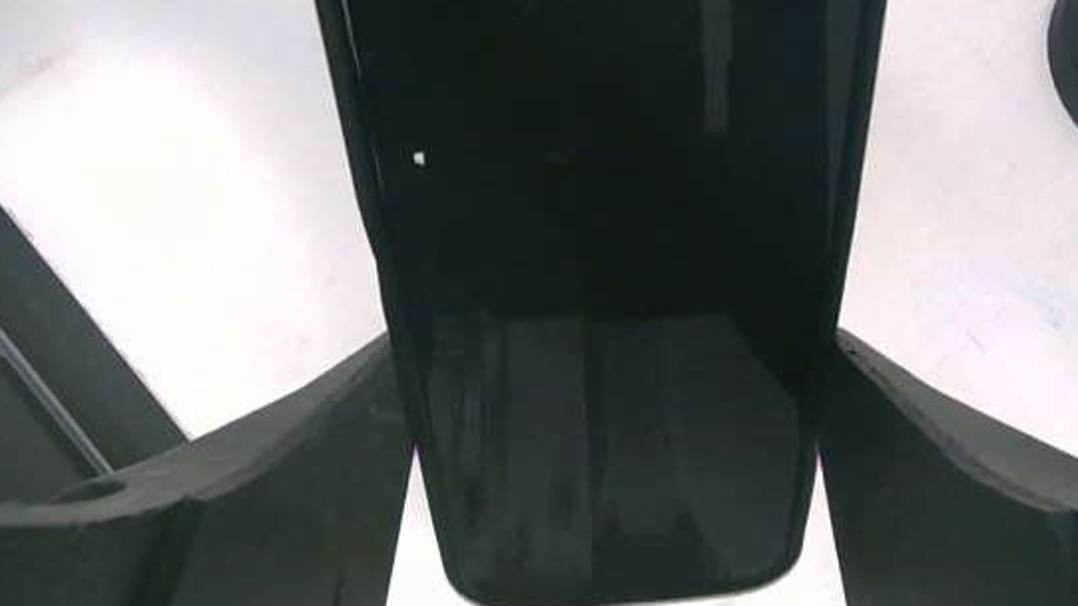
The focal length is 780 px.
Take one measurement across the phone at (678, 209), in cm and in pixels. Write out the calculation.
Real size ≈ 7.5 cm
Edges: (365, 217), (853, 206)
Size in the image = √((853 - 365)² + (217 - 206)²) = 488 px
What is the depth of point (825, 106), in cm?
11.3
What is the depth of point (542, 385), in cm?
13.4
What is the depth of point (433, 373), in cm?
13.1
